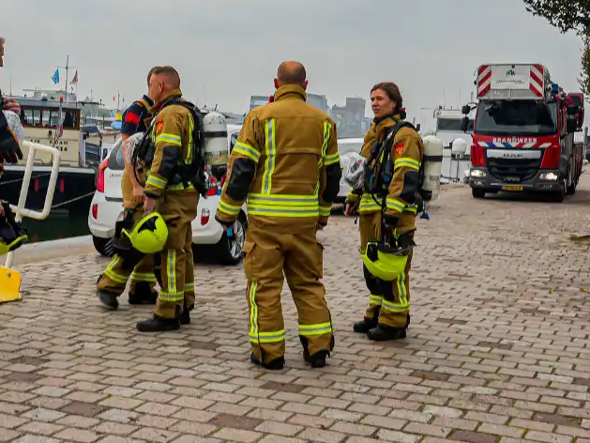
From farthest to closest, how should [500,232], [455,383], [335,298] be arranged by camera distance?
[500,232] > [335,298] > [455,383]

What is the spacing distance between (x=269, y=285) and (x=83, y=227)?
21.0 m

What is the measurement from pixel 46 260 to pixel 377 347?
17.1 feet

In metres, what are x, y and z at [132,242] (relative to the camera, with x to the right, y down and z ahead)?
(-1.18, 0.15, 6.39)

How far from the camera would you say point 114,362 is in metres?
5.64

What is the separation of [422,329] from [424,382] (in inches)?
62.8

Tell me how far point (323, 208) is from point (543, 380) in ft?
5.77

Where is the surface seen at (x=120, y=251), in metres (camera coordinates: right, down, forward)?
(-1.39, 0.24, 7.01)

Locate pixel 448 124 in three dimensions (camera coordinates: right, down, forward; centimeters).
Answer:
(706, -446, 4094)

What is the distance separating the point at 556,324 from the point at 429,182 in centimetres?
196

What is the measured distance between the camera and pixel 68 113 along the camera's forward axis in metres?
31.4

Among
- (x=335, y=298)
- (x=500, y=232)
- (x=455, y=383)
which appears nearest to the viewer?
(x=455, y=383)

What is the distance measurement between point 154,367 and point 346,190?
12601 millimetres

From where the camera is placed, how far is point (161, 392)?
16.4 ft

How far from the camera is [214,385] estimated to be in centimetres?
521

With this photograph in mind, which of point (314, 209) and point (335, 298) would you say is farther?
point (335, 298)

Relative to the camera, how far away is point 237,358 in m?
5.89

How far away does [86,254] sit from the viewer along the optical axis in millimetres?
10720

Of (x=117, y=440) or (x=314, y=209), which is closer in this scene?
(x=117, y=440)

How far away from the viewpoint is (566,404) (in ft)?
16.7

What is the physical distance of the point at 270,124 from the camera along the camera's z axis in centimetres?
549

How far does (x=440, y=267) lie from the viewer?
10.9 meters

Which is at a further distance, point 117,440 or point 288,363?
point 288,363
